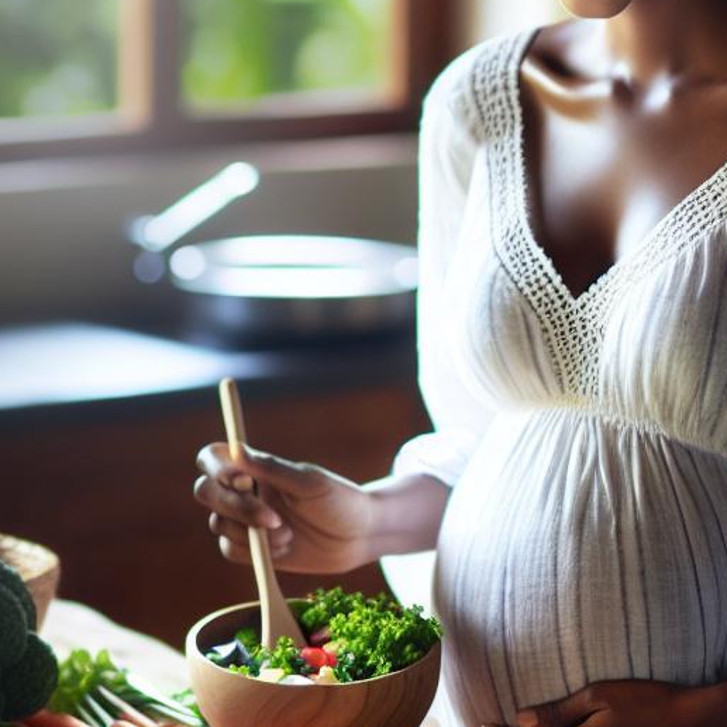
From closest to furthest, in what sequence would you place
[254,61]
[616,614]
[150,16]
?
[616,614]
[150,16]
[254,61]

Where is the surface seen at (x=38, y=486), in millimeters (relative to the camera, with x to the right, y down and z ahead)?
(-458, 174, 3008)

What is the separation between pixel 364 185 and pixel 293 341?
2.37ft

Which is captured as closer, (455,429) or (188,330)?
(455,429)

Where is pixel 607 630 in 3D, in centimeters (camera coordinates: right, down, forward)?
(18, 20, 159)

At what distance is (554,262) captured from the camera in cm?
167

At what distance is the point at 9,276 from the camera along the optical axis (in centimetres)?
359

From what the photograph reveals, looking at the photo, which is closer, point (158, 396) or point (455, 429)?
point (455, 429)

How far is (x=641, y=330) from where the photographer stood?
157cm

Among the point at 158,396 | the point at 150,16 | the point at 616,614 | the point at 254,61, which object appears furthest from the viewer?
the point at 254,61

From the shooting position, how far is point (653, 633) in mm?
1590

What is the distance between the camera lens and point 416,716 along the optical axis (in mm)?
1505

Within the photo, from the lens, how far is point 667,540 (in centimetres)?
159

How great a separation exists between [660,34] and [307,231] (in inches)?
88.9

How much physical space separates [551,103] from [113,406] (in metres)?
1.37

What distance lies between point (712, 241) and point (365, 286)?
186 cm

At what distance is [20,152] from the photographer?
3.65 meters

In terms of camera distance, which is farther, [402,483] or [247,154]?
[247,154]

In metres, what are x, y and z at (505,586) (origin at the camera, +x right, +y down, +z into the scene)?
(0.11, 0.17, 1.63)

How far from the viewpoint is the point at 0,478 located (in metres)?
2.96

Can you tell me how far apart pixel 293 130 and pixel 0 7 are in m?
3.24

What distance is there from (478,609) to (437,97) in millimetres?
450

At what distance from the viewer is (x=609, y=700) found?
158 centimetres
